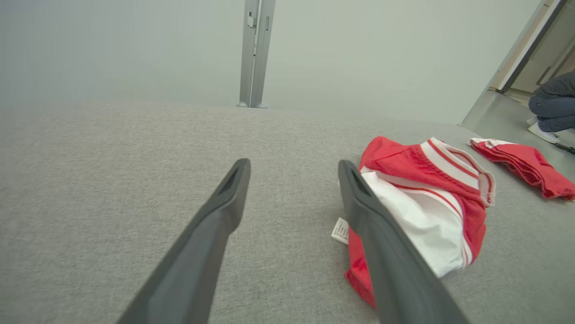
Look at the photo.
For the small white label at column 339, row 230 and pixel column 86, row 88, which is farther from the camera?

pixel column 86, row 88

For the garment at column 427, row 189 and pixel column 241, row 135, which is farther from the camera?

pixel column 241, row 135

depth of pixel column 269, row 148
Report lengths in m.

roughly 0.320 metres

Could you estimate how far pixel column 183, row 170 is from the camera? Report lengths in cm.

roughly 25.5 centimetres

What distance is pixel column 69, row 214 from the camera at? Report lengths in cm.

roughly 18.9 centimetres

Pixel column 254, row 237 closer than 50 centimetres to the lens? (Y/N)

Y

